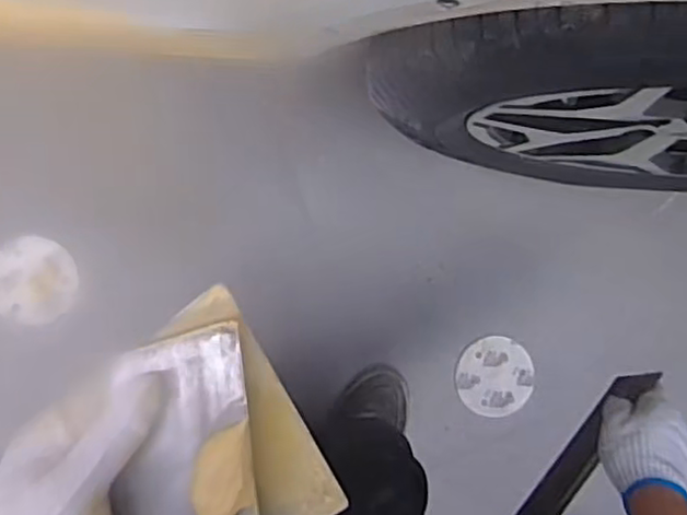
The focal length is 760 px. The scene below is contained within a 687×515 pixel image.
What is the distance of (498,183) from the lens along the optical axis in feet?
3.700

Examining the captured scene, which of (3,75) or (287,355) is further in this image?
(287,355)

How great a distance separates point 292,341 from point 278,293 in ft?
0.252

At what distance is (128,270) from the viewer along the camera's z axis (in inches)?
44.65

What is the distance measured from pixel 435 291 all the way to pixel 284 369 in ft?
0.851

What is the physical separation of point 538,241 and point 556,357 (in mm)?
181

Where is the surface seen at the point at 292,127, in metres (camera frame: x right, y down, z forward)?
(-0.074, -0.189, 1.108)

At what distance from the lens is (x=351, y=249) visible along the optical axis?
1.138 metres

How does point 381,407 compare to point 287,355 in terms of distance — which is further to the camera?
point 287,355

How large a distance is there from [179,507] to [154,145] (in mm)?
793

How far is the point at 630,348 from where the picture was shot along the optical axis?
46.52 inches

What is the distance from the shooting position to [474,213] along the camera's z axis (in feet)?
3.712

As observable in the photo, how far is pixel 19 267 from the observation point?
3.424ft

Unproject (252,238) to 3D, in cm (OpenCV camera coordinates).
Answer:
(-13.8, -2.8, 114.9)

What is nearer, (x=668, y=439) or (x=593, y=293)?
(x=668, y=439)

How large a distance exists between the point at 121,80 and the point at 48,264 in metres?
0.275

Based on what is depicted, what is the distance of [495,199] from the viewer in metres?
1.133

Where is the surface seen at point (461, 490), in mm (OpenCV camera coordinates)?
(179, 354, 1143)

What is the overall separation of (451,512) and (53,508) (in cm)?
88.1

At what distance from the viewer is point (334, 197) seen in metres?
1.130

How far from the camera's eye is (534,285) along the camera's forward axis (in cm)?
115.2

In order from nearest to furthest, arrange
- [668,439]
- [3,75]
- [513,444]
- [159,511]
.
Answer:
1. [159,511]
2. [668,439]
3. [3,75]
4. [513,444]

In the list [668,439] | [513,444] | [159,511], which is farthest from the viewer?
[513,444]
